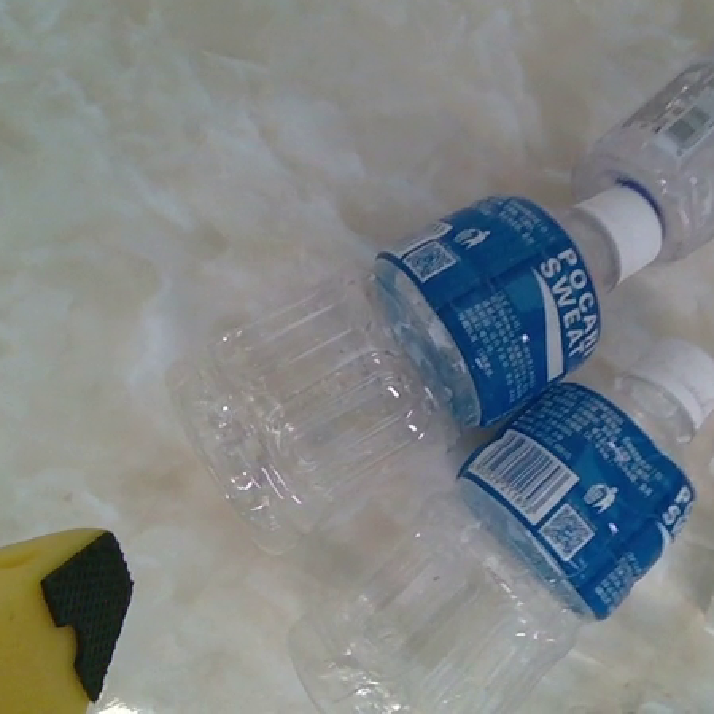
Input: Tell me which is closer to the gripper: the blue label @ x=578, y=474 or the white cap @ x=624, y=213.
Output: The blue label
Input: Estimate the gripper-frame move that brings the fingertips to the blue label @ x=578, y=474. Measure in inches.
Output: 1.6 inches to the right, 1.6 inches down, 2.9 inches forward
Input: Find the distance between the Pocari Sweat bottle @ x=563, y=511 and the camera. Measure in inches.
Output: Approx. 6.8 inches
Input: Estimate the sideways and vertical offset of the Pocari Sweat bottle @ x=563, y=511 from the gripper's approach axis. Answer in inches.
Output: 1.4 inches to the right, 1.9 inches down
